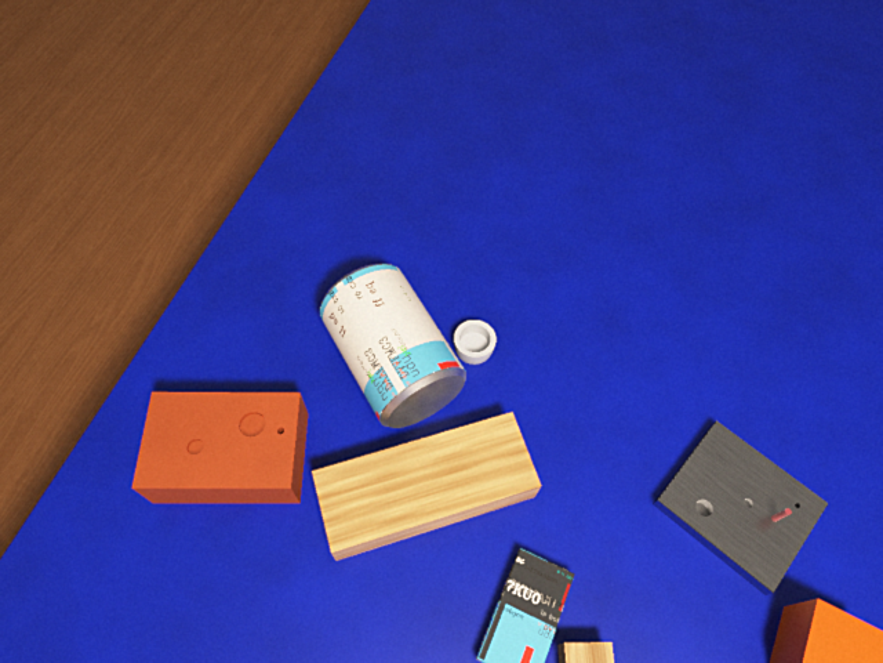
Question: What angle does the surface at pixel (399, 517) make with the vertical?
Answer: About 90°.

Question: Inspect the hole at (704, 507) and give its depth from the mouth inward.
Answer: About 1.0 centimetres.

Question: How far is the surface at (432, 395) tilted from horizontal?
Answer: About 90°.

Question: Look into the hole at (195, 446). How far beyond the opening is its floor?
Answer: About 0.4 centimetres.

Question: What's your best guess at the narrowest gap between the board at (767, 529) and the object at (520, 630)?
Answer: About 8.4 centimetres.

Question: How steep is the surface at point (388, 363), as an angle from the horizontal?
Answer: About 26°.

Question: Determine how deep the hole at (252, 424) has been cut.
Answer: About 0.4 centimetres.

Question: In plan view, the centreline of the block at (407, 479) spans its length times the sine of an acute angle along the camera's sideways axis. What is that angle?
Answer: About 69°.

